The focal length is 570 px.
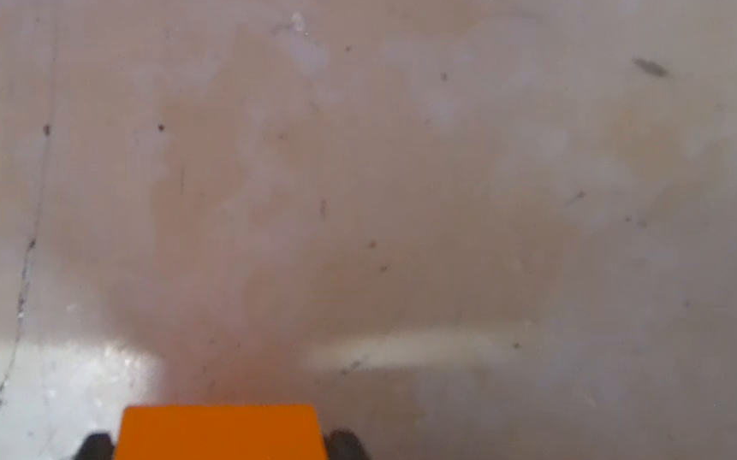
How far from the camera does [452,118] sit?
110mm

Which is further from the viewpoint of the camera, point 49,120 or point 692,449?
point 692,449

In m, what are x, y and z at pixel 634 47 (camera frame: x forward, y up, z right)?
(0.115, 0.031, 0.045)

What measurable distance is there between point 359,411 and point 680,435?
0.07 m

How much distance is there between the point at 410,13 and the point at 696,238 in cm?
7.2

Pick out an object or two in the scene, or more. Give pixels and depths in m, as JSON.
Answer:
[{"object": "table", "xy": [187, 33], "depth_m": 0.090}]

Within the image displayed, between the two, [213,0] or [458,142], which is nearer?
[213,0]

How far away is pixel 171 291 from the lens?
107mm

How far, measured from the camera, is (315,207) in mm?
109

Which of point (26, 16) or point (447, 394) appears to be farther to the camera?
point (447, 394)

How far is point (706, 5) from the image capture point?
0.12 m

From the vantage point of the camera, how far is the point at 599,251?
0.425 feet

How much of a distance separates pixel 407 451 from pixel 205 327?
0.05 meters

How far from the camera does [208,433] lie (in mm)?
88

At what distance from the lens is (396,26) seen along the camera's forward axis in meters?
0.10

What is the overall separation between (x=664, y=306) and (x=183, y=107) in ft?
0.34

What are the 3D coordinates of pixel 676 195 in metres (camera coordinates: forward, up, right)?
(0.129, 0.008, 0.055)

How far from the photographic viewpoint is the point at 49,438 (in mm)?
112
